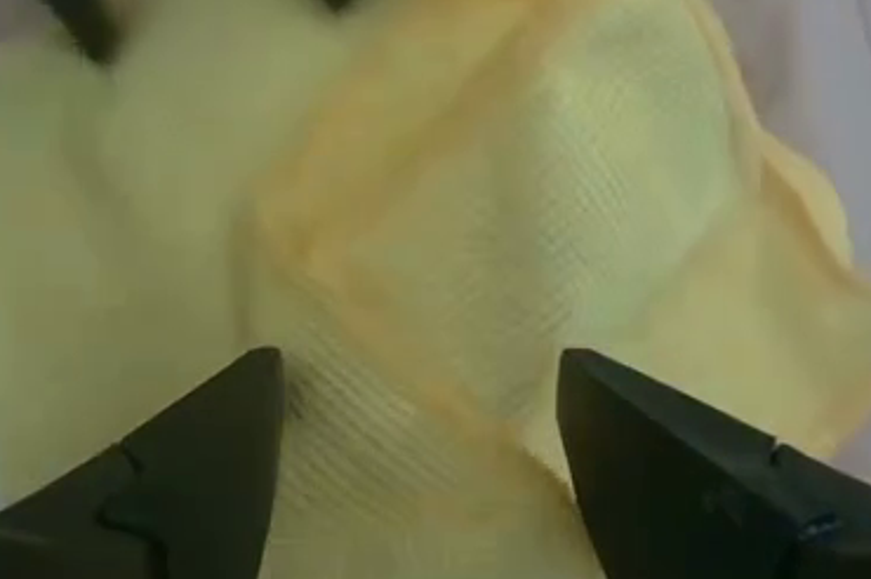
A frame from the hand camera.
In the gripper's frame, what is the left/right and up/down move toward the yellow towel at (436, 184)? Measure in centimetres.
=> 0.4 to the right / 2.1 up
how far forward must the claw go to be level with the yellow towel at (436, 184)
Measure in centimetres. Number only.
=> 2.5
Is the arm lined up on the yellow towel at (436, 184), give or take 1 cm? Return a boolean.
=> False
